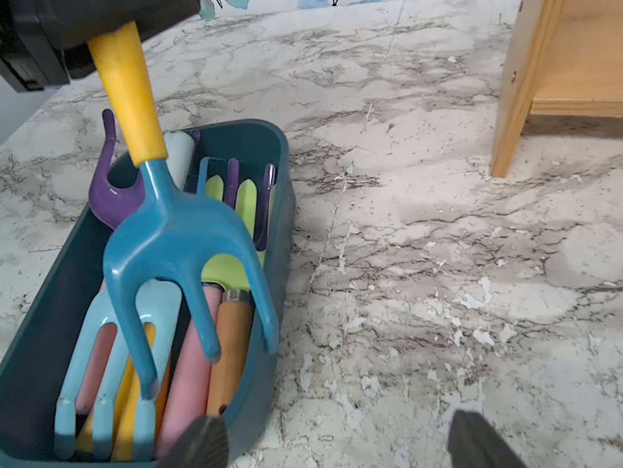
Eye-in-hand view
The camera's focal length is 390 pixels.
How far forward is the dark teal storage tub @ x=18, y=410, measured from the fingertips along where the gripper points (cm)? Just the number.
9.1
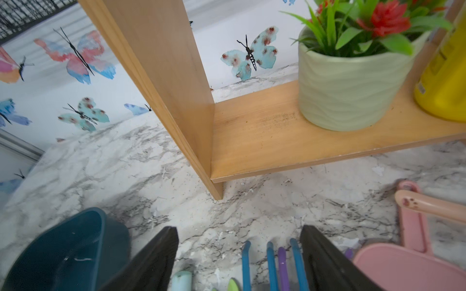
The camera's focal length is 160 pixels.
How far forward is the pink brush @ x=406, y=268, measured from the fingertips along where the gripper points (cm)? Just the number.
3.7
